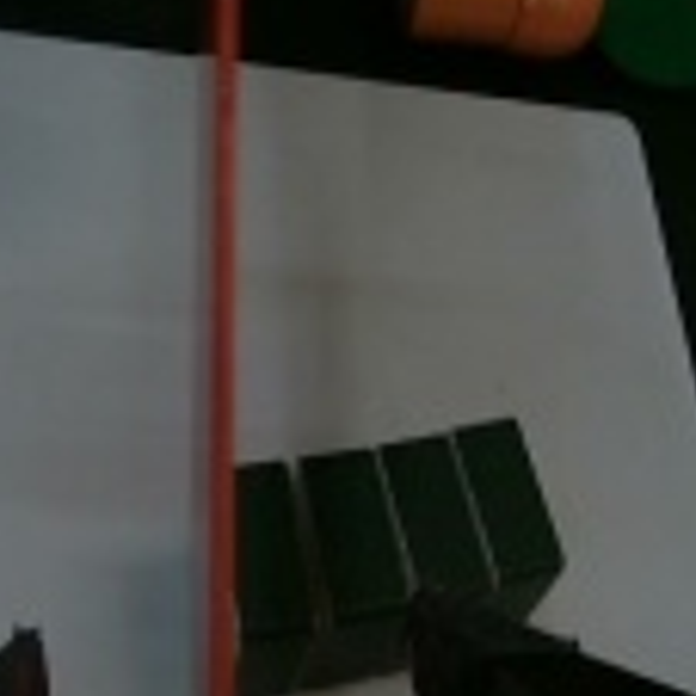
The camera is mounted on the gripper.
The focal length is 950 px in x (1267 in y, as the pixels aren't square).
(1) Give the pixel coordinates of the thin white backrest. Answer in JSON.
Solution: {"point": null}
(2) Checking: how far is the spot at (606, 40) from my camera right now, in inches? Answer in JSON.
Solution: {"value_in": 18.3}
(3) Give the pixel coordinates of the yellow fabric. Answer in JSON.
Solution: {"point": null}
(4) Locate a white board and estimate the distance from the camera (inches). Answer in JSON.
Solution: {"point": [40, 323], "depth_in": 12.9}
